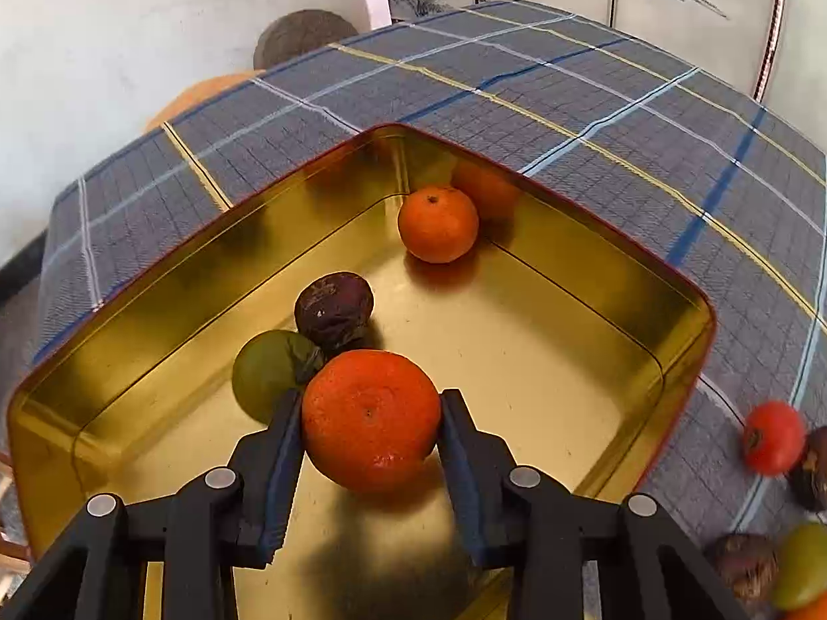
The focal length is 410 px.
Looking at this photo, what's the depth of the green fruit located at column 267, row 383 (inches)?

About 5.4in

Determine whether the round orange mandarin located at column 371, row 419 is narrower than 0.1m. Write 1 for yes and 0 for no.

1

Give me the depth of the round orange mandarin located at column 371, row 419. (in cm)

About 10.2cm

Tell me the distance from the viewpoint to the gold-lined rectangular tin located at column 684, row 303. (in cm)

About 11.2cm

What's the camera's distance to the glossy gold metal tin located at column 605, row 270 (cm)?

About 14.2cm

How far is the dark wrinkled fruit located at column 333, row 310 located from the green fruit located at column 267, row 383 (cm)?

About 3.8cm

